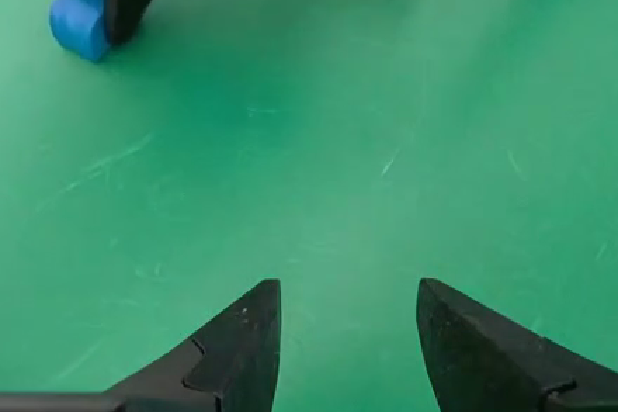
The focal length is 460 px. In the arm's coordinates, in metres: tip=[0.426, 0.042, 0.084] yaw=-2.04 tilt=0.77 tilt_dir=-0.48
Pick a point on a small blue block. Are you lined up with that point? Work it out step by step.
Small blue block: at (76, 7)
Where the gripper would land if lowered vertically: (331, 357)
Error right in the image ≈ -0.128 m
Error up in the image ≈ 0.170 m
Image right, in the arm's axes = (cos(yaw), sin(yaw)) = (cos(-2.04), sin(-2.04)) = (-0.452, -0.892)
Image up, in the arm's axes = (-sin(yaw), cos(yaw)) = (0.892, -0.452)
Move = error right · image right + error up · image up = -0.128 · (-0.452, -0.892) + 0.170 · (0.892, -0.452) = (0.209, 0.037) m
New position = tip + move = (0.426, 0.042) + (0.209, 0.037) = (0.635, 0.079) m
Distance to move = √(0.209² + 0.037²) = 0.212 m
Lined up (within 0.02 m)? 0.212 ≥ 0.02, so no
